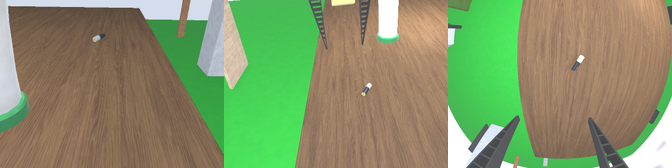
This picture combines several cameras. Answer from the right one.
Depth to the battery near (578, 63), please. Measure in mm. 235
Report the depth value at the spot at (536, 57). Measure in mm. 241
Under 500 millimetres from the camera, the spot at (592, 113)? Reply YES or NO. YES.
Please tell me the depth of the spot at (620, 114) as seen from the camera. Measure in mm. 328
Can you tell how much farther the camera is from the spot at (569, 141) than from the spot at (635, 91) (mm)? 90
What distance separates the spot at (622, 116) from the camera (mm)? 333
